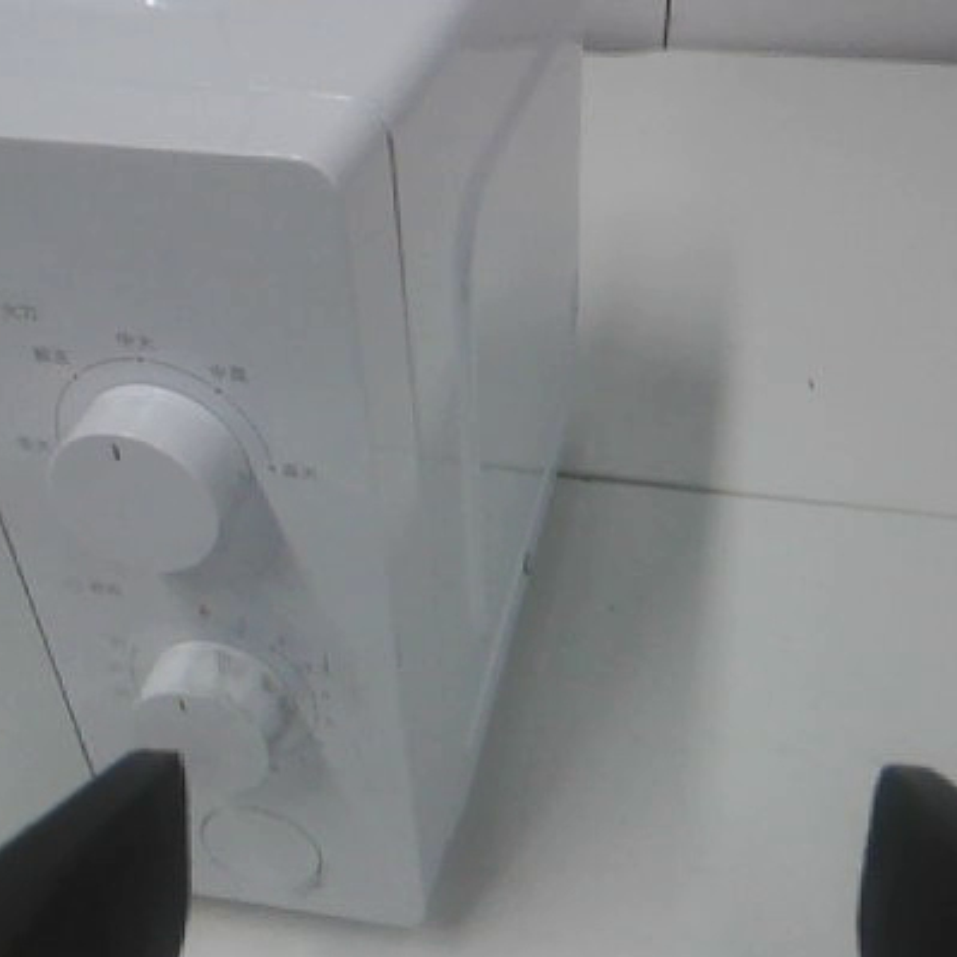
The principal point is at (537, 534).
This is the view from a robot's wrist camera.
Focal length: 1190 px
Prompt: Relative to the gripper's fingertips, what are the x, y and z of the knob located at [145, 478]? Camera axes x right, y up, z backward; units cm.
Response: (-8.0, 4.2, -12.5)

